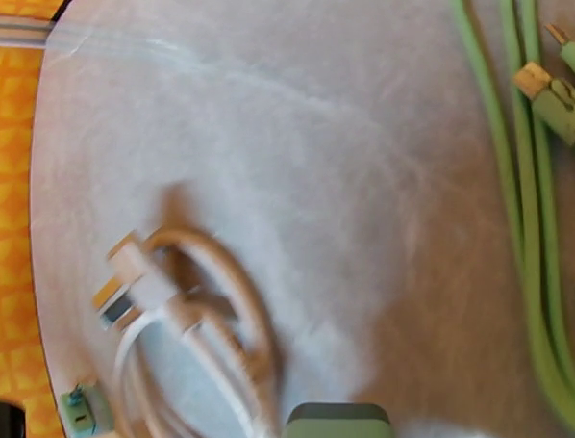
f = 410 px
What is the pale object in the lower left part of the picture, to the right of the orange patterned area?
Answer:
A coiled cable
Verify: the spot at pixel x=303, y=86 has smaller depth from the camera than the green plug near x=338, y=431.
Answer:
nope
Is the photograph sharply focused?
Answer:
No, the photograph is noticeably blurred.
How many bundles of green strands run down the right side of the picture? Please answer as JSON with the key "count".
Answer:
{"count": 1}
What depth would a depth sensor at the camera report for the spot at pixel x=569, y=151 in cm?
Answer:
The spot at pixel x=569, y=151 has a depth from the camera of 7.3 cm.
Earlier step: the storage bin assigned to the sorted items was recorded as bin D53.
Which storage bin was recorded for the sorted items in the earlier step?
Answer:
The storage bin recorded for the sorted items was bin D53.
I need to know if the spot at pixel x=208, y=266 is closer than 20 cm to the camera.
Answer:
yep
